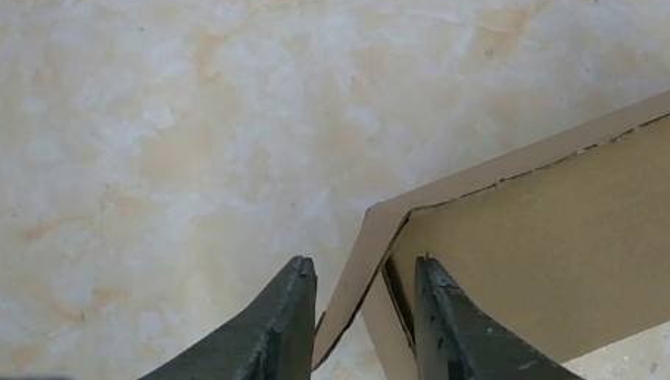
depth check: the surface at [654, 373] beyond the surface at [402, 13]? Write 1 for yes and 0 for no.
0
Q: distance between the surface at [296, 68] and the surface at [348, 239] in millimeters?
119
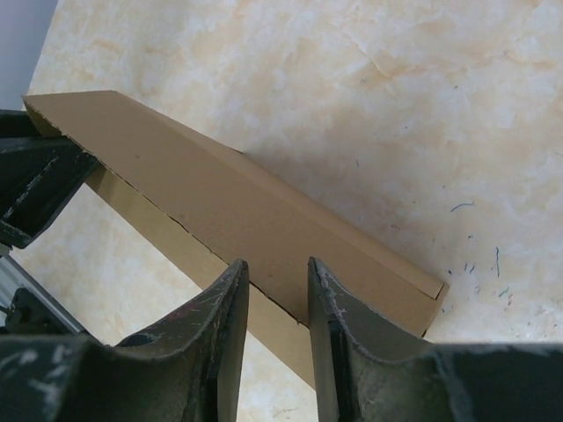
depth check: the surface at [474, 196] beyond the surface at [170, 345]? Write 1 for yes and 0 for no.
1
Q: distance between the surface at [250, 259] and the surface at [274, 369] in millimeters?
279
